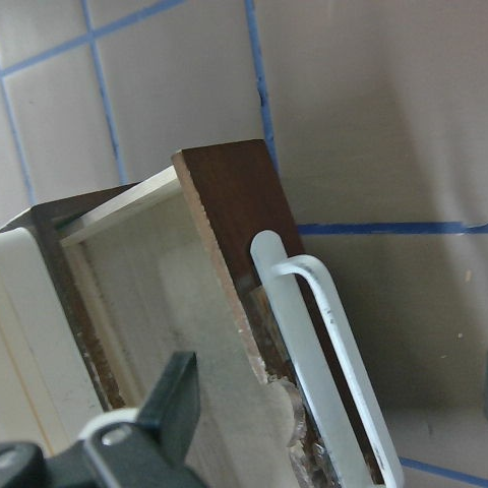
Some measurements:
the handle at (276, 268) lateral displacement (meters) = left: 0.032
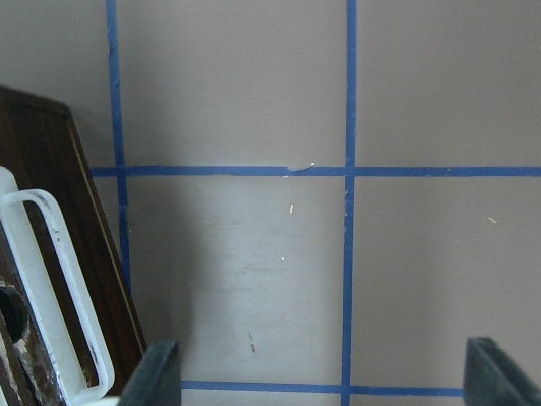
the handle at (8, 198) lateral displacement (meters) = left: 0.210
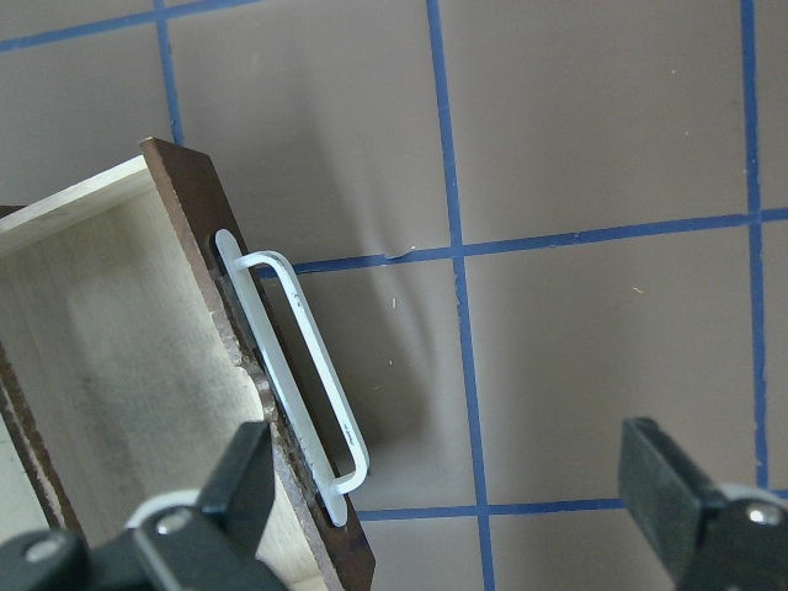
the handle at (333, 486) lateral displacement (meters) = left: 0.061
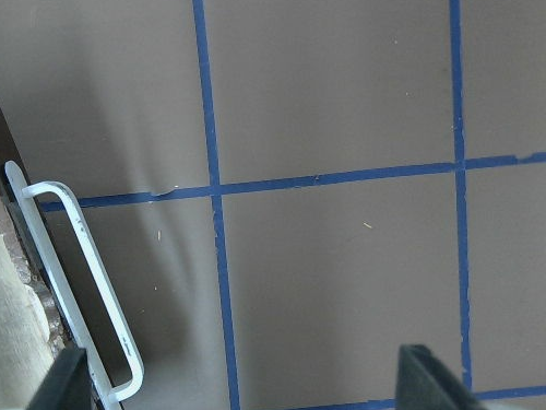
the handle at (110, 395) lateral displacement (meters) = left: 0.082
